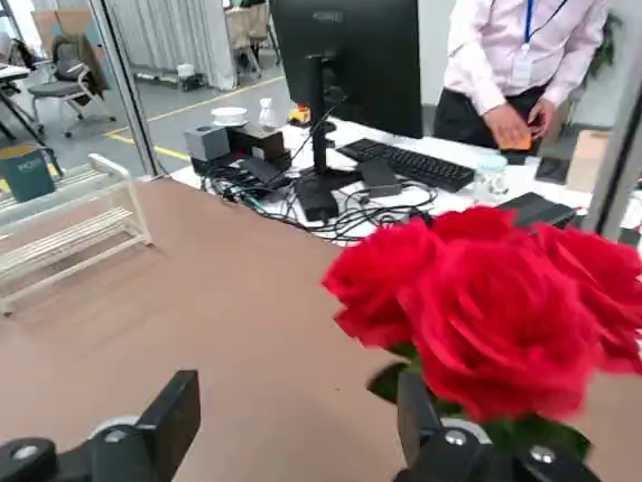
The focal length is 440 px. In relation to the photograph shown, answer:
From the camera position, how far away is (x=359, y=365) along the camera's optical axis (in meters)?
0.656

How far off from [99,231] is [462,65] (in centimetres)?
107.3

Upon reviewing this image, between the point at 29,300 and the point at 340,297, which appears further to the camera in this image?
the point at 29,300

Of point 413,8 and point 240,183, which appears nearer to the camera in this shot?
point 413,8

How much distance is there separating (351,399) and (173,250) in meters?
0.559

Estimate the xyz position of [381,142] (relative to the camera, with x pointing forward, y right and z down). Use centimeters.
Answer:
(142.9, 19.9, -32.2)

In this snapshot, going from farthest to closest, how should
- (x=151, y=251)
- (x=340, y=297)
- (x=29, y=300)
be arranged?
1. (x=151, y=251)
2. (x=29, y=300)
3. (x=340, y=297)

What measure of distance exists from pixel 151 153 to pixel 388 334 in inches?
48.31

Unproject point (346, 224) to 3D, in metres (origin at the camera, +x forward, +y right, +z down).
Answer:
(1.022, 0.060, -0.038)

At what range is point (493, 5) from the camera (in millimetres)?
1225

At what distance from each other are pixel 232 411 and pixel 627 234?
0.773 meters

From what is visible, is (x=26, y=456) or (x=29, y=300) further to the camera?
(x=29, y=300)

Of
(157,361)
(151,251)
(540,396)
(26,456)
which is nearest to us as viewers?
(26,456)

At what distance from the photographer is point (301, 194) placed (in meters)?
1.123

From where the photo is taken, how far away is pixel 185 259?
0.937 m

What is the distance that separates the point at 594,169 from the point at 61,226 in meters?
1.303

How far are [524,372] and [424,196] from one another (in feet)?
3.134

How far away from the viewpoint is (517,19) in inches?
48.24

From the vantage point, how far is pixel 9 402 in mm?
643

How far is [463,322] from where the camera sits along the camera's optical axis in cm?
21.3

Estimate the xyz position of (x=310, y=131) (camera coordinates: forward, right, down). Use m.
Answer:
(1.211, -0.028, -0.304)

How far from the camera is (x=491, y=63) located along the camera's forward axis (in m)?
1.323

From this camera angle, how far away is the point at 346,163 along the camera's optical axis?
4.339 feet
